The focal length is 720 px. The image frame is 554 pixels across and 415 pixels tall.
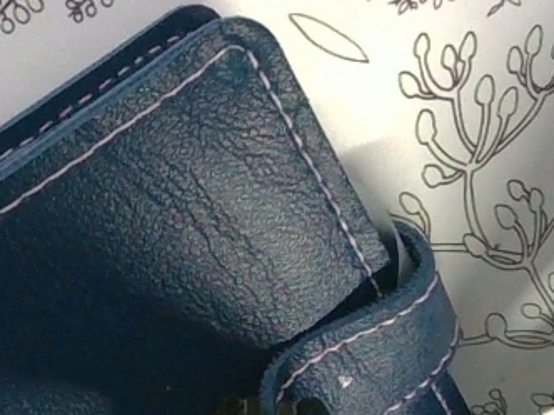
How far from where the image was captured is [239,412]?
8.8cm

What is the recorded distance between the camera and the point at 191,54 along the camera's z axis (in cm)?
8.2

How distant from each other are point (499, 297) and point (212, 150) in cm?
6.8

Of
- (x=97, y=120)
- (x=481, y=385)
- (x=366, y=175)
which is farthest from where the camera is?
(x=481, y=385)

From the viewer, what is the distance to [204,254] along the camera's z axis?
90 mm

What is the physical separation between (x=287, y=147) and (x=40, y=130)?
0.031m

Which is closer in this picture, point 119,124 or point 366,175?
point 119,124

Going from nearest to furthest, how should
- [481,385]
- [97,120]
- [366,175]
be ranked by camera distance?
1. [97,120]
2. [366,175]
3. [481,385]

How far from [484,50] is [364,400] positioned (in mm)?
56

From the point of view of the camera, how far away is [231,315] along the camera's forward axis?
9.4 cm

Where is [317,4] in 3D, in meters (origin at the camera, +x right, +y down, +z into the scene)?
(0.006, -0.029, 0.100)

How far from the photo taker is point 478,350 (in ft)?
0.435

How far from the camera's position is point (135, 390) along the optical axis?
9.3cm

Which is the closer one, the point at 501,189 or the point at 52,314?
the point at 52,314

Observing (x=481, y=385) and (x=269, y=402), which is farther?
(x=481, y=385)

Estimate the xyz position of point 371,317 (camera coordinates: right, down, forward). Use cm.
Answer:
(1.3, 1.5, 10.0)

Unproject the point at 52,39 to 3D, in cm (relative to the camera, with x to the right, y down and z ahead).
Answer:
(-2.9, -2.1, 9.0)

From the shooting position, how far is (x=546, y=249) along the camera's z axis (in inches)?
5.10

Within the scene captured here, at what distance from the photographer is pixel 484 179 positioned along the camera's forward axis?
0.120 meters

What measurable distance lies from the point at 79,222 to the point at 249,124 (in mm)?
23

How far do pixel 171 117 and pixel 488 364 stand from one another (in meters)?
0.082

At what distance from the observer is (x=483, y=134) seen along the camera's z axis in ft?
0.383
